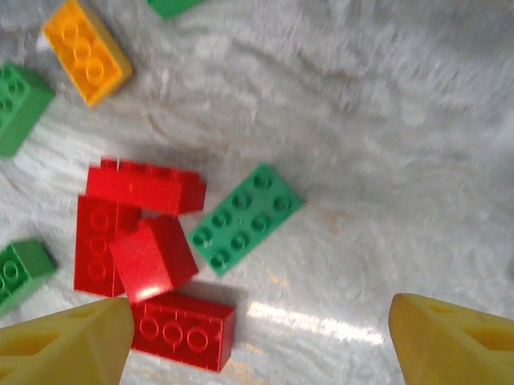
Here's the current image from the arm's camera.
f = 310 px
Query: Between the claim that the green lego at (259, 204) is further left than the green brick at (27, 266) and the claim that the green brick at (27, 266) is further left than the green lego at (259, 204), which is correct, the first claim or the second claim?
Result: The second claim
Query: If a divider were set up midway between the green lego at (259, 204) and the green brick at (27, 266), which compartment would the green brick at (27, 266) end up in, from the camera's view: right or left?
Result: Left
